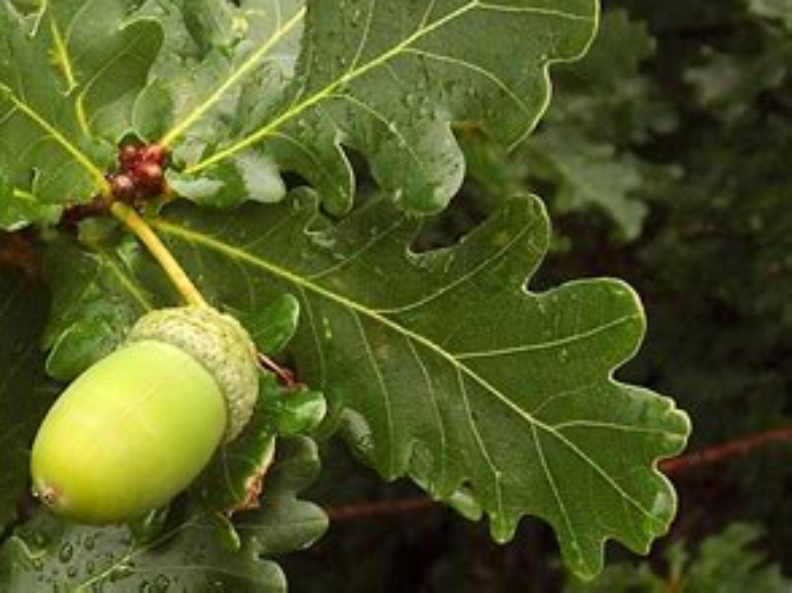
the green acorn seen at 146,416 camera distance (inches)	12
the green acorn seen at 146,416 size along longest axis (inches)	1
the leaf midrib seen at 400,332 overall length (inches)	3
